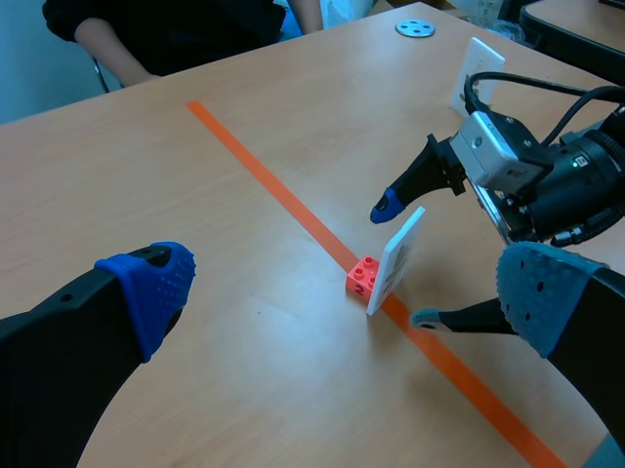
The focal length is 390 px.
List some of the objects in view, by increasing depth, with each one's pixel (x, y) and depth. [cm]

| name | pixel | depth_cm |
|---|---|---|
| orange tape strip | [518, 434] | 28.6 |
| red toy block | [360, 280] | 35.2 |
| round metal disc | [414, 28] | 72.7 |

